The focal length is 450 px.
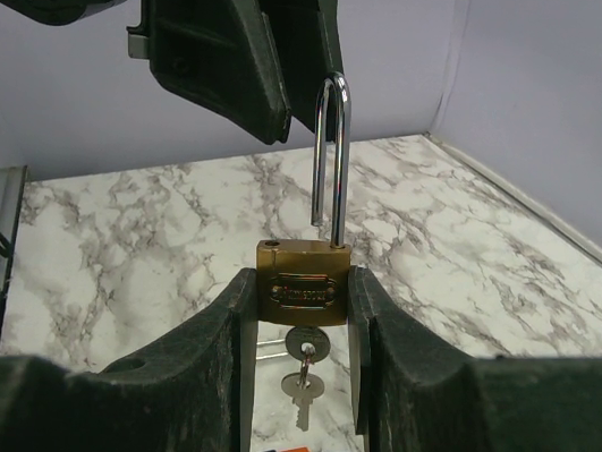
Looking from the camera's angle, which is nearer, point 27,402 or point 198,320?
point 27,402

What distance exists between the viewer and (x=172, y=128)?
29.34 inches

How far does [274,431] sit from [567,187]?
56.1 cm

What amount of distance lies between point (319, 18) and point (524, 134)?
0.666 m

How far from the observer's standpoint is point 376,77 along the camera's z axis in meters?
0.824

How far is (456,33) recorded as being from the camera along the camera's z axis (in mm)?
811

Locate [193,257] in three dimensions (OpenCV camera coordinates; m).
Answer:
(-0.131, 0.039, 0.554)

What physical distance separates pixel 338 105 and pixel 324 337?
0.077 meters

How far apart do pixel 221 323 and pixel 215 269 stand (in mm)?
452

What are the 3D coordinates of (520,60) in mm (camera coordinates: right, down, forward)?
(355, -268, 694)

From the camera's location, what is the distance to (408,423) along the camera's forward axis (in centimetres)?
6.1

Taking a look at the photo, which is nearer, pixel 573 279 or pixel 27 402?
pixel 27 402

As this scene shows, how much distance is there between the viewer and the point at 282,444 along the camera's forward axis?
14.56 inches

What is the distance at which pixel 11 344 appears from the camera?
1.442 feet

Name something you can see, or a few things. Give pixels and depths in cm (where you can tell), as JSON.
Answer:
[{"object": "key", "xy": [302, 383], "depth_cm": 15.8}, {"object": "shackle", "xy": [333, 151]}]

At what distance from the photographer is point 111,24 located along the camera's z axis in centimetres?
63.0

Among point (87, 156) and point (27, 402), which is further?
point (87, 156)

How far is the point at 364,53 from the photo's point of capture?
789mm
